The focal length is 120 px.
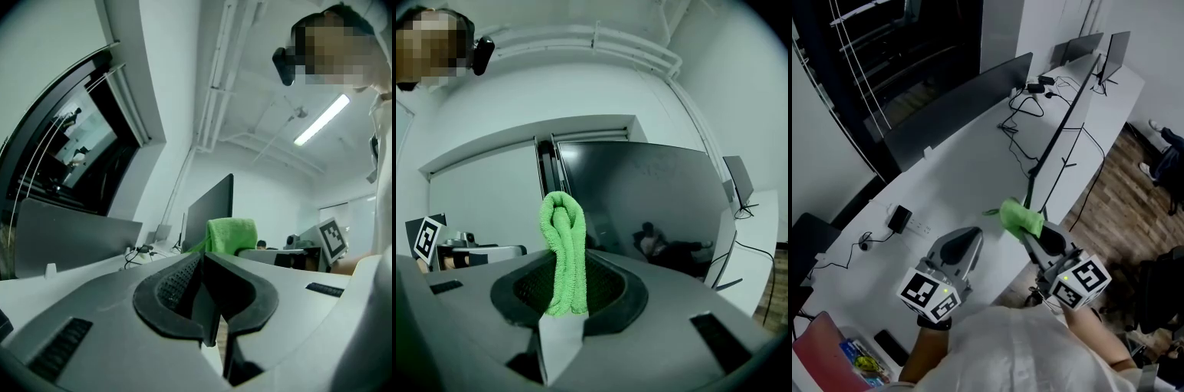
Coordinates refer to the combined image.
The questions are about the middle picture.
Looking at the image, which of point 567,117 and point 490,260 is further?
point 567,117

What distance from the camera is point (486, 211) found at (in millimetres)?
642

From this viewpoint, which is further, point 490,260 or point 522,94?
point 522,94

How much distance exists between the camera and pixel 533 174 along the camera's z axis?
774 mm

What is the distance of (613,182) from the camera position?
15.7 cm

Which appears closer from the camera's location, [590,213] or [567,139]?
[590,213]

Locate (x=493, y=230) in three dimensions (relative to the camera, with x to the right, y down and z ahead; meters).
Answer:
(-0.710, 0.266, 0.641)

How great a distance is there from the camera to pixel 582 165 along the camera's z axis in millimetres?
150

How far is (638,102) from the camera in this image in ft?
3.044

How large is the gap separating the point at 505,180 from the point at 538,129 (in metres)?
0.470

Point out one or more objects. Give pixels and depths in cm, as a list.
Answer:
- cloth (564, 253): 8.8 cm

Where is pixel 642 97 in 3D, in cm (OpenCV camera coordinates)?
(57.8, -102.4, 96.6)

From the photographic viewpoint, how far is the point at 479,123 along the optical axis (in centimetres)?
56.7

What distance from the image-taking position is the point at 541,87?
2.415 ft

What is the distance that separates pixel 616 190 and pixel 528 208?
2.496 feet

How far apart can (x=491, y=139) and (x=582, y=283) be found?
3.463 feet

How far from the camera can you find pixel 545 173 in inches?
34.42

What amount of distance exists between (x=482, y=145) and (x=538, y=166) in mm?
528
